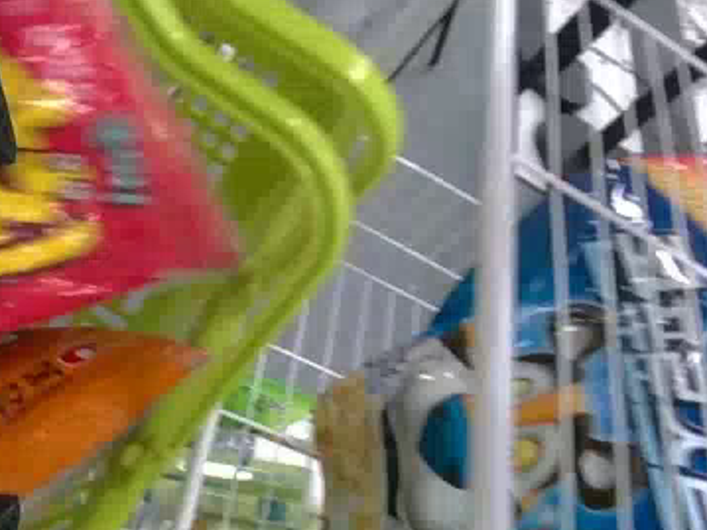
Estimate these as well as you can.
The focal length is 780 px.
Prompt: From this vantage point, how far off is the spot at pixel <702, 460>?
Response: about 35.1 centimetres

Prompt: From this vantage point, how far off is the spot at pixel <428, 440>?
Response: about 43.2 centimetres

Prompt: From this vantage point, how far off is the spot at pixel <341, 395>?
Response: about 51.6 centimetres

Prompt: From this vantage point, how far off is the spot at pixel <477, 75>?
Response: about 219.4 centimetres

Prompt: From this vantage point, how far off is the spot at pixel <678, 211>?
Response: about 41.9 centimetres

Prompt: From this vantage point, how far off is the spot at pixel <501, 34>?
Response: about 34.0 centimetres

